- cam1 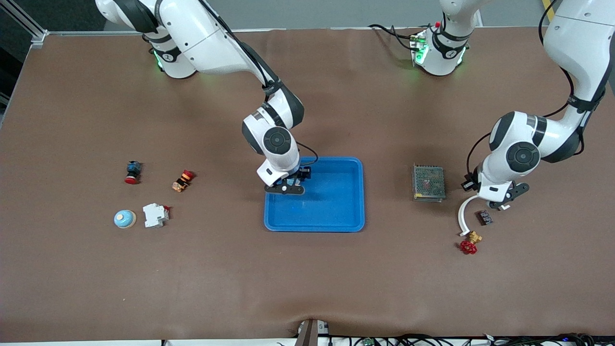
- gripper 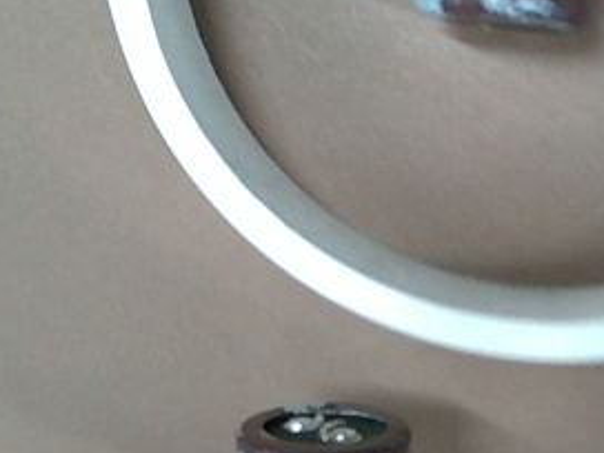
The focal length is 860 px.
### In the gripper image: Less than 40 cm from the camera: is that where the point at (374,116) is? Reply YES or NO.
YES

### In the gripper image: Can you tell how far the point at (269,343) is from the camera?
18.5 cm

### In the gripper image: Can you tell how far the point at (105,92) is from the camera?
18.8 cm

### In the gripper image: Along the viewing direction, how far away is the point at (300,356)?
18.3 cm

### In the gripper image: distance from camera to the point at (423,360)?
17.4 cm

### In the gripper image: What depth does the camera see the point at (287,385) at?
18.5 cm

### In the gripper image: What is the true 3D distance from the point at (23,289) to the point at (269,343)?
6.0 cm

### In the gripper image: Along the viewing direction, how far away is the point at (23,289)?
20.2 cm

